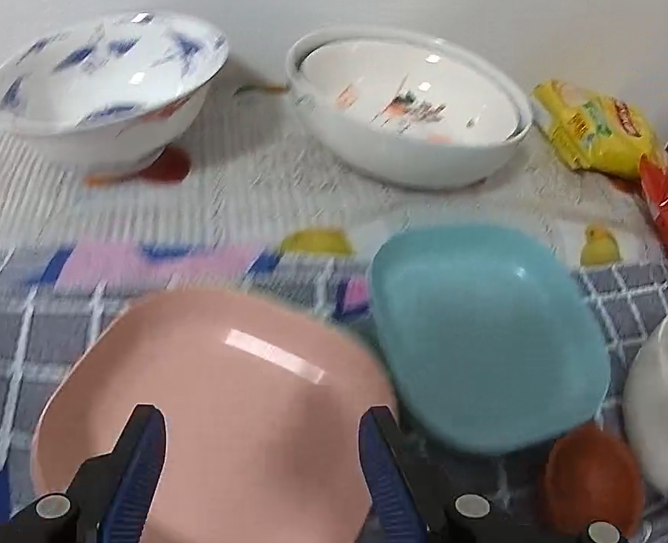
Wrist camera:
- the depth at the surface at (120, 503) (cm)?
- Around 7.1 cm
- Depth comparison between the surface at (632, 438) and the surface at (36, 540): which is farther?
- The surface at (632, 438)
- Give me the depth of the surface at (58, 162). (in cm)
- Around 26.6 cm
- Estimate how far from the lens the surface at (392, 260) is. (in cm)
- Around 27.7 cm
- How far off is the pink plate near (216, 454) from whoever took this picture (cm)?
- Around 19.9 cm
- Estimate how far from the lens the surface at (362, 329) is. (in cm)
- Around 26.4 cm
- Compute the depth of the surface at (340, 503) in camera coordinates. (in cm)
- Around 18.7 cm
